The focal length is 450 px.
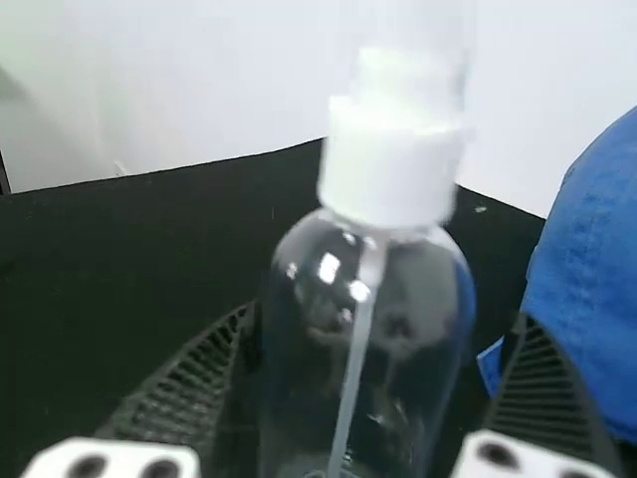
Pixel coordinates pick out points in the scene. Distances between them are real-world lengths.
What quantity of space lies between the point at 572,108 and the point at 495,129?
6.2 cm

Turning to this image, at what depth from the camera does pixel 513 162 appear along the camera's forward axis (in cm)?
38.7

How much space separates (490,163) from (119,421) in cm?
38.4

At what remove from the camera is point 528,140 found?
0.372m

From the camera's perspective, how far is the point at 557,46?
335 millimetres

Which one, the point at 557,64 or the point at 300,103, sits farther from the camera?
the point at 300,103

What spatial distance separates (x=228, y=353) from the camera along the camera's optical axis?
0.101 meters

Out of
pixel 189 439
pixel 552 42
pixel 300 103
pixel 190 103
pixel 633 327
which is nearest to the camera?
pixel 189 439

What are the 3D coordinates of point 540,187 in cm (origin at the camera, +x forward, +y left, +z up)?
(37.6, -18.9, 4.0)

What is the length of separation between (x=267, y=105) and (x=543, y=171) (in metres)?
0.343

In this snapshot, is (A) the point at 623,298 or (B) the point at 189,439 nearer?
(B) the point at 189,439

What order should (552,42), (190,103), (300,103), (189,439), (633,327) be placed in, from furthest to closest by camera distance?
(190,103) → (300,103) → (552,42) → (633,327) → (189,439)

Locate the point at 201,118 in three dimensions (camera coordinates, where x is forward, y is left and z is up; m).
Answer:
(0.701, 0.172, 0.182)

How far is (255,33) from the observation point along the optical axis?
54.3 cm

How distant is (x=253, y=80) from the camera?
1.898ft

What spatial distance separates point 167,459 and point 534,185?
378mm

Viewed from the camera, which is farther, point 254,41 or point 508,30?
point 254,41

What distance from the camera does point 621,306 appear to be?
15.7 cm

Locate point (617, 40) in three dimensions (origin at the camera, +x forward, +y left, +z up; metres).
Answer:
(0.309, -0.209, 0.134)

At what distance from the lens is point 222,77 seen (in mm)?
625

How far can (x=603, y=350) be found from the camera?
0.523ft

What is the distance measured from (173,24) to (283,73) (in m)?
0.235

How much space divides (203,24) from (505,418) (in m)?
0.642
